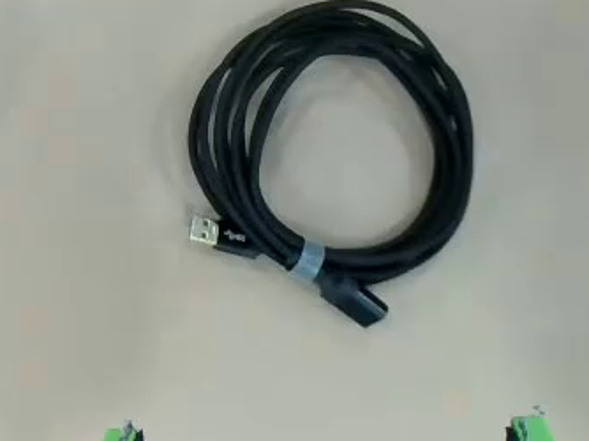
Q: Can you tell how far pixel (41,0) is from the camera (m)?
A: 0.278 m.
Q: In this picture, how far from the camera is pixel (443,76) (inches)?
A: 12.1 in.
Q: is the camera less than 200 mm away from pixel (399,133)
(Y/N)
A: N.
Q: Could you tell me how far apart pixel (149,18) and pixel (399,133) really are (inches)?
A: 5.4 in.
